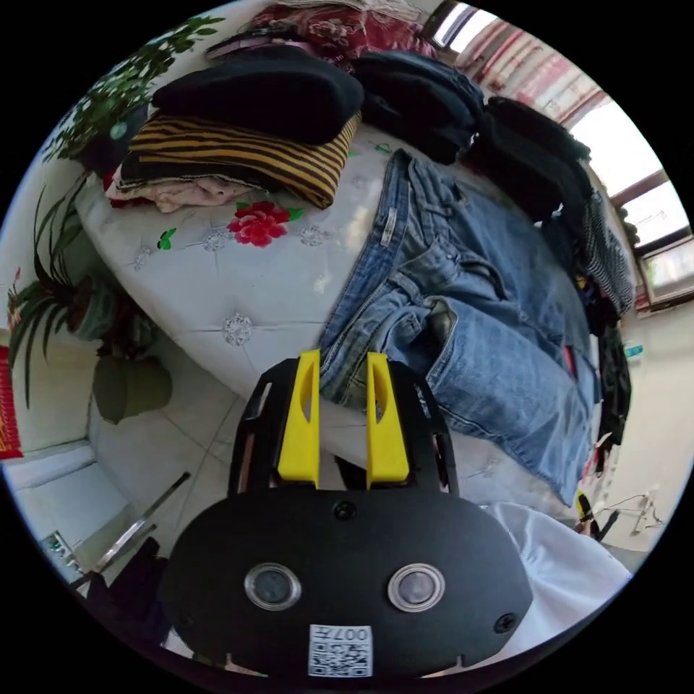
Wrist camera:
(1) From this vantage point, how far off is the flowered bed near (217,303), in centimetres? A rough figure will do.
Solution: Approximately 18 centimetres
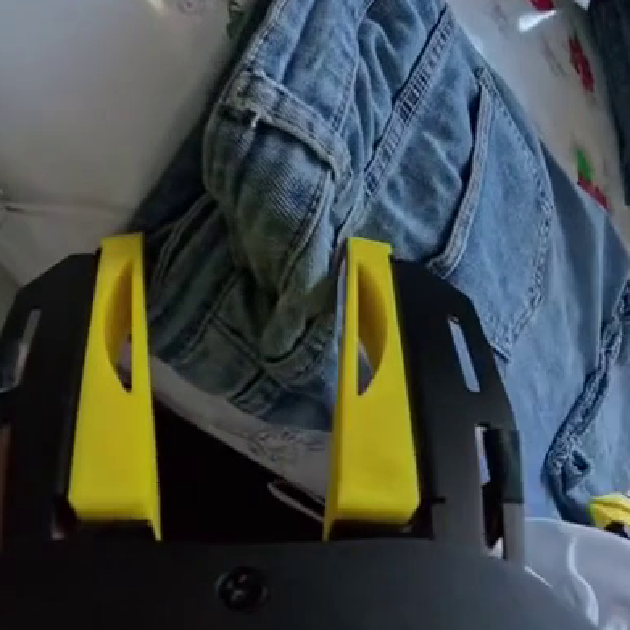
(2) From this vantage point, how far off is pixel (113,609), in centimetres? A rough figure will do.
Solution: Approximately 5 centimetres
